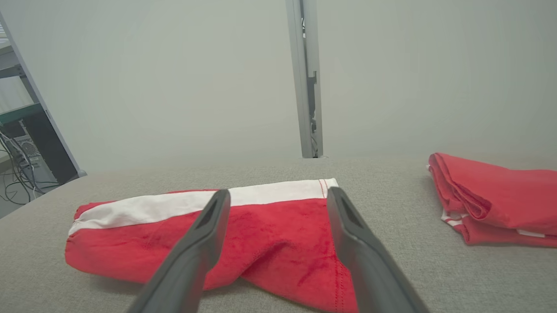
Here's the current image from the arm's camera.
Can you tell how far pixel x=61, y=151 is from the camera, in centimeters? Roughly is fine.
141 centimeters
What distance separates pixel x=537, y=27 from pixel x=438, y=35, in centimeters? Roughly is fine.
22 centimeters
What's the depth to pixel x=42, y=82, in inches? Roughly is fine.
34 inches
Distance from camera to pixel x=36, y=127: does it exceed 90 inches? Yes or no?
no
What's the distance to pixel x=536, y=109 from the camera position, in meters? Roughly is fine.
0.62 meters
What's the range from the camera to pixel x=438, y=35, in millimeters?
610 millimeters
